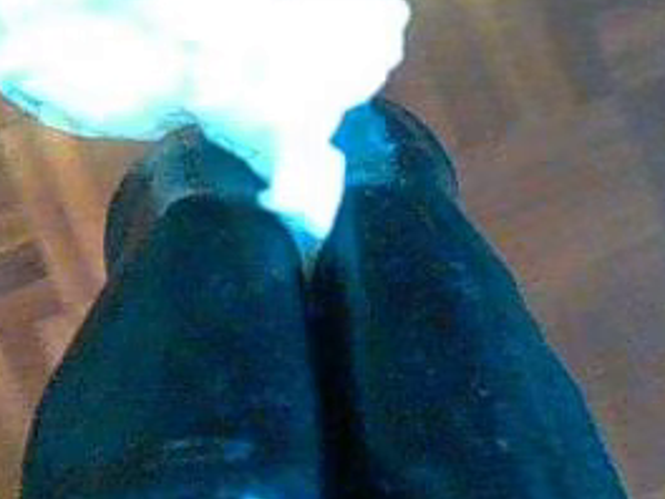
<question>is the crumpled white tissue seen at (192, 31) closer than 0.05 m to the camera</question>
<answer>No</answer>
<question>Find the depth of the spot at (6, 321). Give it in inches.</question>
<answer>The spot at (6, 321) sits about 25.0 in away.</answer>
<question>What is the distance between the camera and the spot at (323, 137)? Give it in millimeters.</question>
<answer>72 mm, roughly.</answer>
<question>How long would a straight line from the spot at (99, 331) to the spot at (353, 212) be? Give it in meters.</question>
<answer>The distance is about 0.018 m.</answer>
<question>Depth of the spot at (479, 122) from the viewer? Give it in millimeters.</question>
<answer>It's about 630 mm away.</answer>
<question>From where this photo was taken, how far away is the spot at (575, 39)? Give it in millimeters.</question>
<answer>Estimated at 632 mm.</answer>
